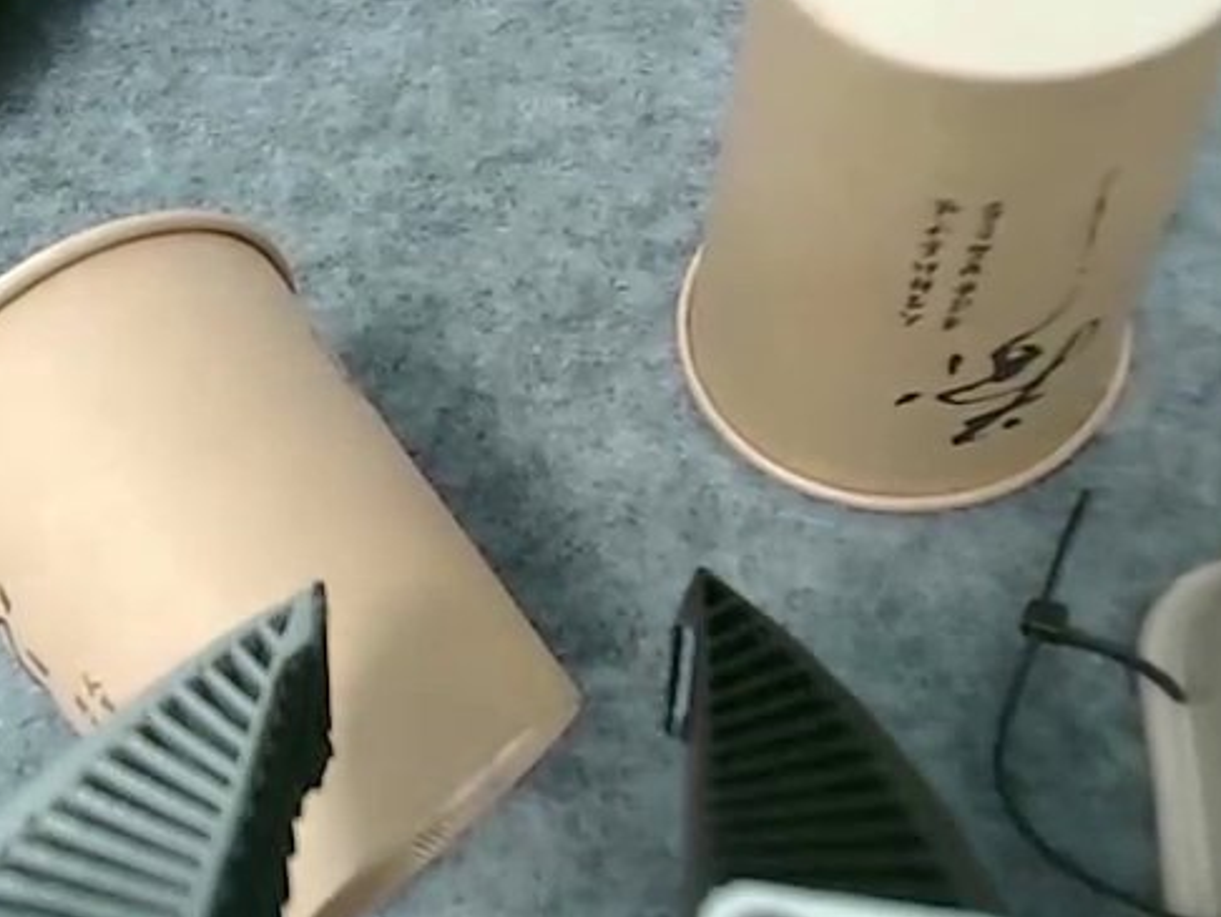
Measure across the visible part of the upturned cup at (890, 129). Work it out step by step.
Real span ~ 5.6 cm
Opposite edges: (735, 96), (1178, 191)
Span in pixels = sqrt((1178 - 735)**2 + (191 - 96)**2) = 453 px
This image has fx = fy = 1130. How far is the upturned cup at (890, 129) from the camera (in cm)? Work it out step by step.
Distance = focal length * real span / span in pixels = 1130 * 5.6 / 453 = 14.0 cm
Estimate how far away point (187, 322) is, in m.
0.160
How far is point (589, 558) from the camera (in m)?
0.201
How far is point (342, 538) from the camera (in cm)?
14.9
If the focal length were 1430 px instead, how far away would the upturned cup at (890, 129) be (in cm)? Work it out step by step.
Distance = focal length * real span / span in pixels = 1430 * 5.6 / 453 = 17.7 cm
